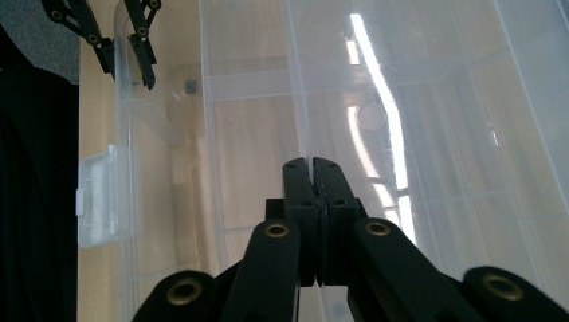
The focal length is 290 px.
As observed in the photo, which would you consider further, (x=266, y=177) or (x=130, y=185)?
(x=266, y=177)

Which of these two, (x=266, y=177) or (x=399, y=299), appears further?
(x=266, y=177)

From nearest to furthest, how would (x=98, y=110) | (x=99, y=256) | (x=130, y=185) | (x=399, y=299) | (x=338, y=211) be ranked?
(x=399, y=299)
(x=338, y=211)
(x=130, y=185)
(x=99, y=256)
(x=98, y=110)

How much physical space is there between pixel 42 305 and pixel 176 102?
22.8 centimetres

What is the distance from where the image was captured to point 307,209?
7.9 cm

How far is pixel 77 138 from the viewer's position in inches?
13.12

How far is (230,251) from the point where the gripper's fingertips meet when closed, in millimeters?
199

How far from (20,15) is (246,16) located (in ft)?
3.54

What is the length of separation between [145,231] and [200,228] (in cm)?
5.2

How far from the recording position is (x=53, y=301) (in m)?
0.27

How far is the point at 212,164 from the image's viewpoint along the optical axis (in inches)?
11.83

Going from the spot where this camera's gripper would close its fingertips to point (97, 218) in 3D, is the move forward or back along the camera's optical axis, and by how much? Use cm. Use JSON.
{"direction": "forward", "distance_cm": 10.5}

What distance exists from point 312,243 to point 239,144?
239 millimetres

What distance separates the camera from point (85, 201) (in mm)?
219

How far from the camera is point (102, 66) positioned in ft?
0.74

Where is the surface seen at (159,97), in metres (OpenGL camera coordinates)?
(-0.135, 0.069, -0.315)

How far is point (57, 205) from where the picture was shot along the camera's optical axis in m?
0.29

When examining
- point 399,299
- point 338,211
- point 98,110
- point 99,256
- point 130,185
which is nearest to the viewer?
point 399,299

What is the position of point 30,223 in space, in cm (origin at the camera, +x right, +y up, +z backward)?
(-24.0, -5.9, -27.4)

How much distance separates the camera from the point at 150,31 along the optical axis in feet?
1.10

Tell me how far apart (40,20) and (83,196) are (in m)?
1.12

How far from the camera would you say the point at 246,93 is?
12.74 inches

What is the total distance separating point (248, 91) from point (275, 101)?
32mm

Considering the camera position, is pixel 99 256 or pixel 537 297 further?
pixel 99 256

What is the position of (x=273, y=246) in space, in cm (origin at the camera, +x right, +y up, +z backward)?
(-0.2, -1.9, -6.4)

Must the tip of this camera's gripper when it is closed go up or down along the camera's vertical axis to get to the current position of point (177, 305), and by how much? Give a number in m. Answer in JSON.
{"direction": "down", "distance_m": 0.018}

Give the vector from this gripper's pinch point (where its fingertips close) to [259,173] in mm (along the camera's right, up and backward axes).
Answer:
(-34, -7, -192)
